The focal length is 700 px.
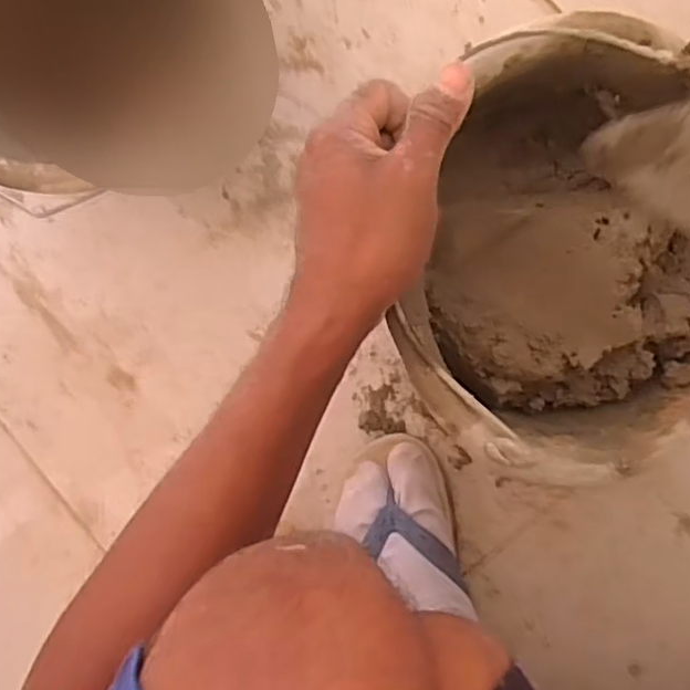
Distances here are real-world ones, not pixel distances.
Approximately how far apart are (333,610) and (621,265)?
27.7 centimetres

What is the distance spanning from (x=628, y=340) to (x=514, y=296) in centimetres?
7.1

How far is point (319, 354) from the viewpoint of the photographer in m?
0.306

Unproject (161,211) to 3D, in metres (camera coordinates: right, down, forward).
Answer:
(-0.159, -0.118, 0.613)

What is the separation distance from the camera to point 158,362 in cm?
63.4

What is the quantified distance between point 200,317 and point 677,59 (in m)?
0.423

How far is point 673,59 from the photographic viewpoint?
0.365 meters

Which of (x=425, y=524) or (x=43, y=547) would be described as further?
(x=43, y=547)

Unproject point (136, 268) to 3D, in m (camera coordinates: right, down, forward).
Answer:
(-0.185, -0.070, 0.631)

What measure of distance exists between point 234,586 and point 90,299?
492 millimetres

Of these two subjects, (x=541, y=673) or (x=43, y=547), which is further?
(x=43, y=547)

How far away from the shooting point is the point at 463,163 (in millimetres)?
456

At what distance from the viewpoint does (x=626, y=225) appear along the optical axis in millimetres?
383

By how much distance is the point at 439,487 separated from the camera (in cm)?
57.2

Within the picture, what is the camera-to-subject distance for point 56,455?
0.665m

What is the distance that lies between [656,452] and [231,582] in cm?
28.7

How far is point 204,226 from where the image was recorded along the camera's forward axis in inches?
24.08

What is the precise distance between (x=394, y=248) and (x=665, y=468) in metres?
0.366

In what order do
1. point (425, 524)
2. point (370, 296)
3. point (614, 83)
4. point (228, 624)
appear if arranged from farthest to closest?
1. point (425, 524)
2. point (614, 83)
3. point (370, 296)
4. point (228, 624)

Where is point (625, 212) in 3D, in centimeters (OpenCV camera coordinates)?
(15.9, -7.5, 38.5)

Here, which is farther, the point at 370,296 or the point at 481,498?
the point at 481,498

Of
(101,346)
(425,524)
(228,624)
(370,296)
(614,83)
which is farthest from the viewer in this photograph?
(101,346)

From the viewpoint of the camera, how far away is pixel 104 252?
63.6 cm
